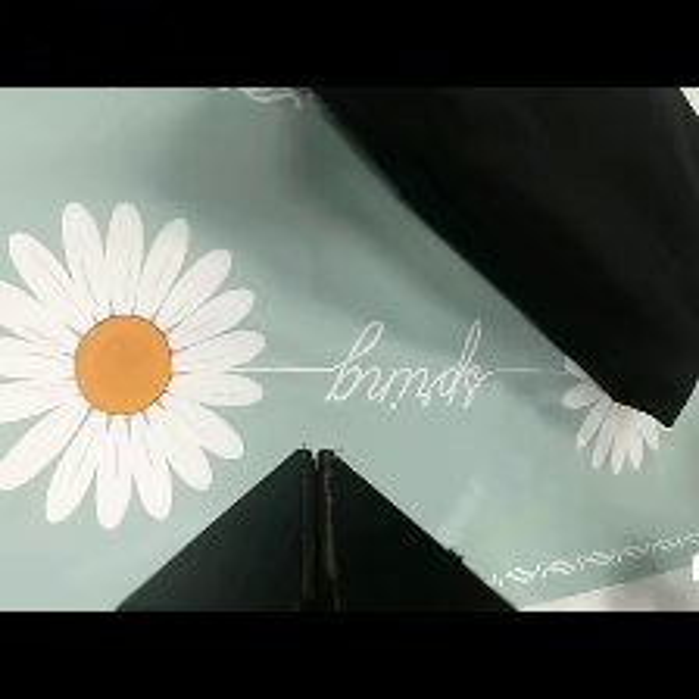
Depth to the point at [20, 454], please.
Depth: 26.8 centimeters.
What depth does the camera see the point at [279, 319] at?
32.2 centimeters, roughly.
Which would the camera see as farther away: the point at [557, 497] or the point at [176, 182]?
The point at [557, 497] sits farther back.
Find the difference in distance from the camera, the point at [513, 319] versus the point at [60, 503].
My estimate is 12.3 centimeters.
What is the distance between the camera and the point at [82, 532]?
Its depth is about 28.2 centimeters.
